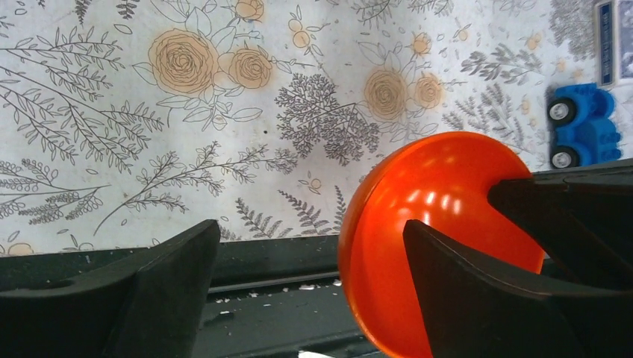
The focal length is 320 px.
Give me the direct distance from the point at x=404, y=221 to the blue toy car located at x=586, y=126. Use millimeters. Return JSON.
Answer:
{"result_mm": 255}
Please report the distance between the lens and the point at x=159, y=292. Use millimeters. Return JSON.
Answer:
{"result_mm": 92}
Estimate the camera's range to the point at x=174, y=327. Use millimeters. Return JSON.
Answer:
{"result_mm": 101}
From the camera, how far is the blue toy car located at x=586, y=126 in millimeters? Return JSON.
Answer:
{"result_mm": 301}
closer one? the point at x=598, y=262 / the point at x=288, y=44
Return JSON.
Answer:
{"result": "point at x=598, y=262"}
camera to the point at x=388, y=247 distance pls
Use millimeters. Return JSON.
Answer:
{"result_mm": 169}
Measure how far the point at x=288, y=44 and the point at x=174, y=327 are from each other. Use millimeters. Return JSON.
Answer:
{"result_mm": 187}
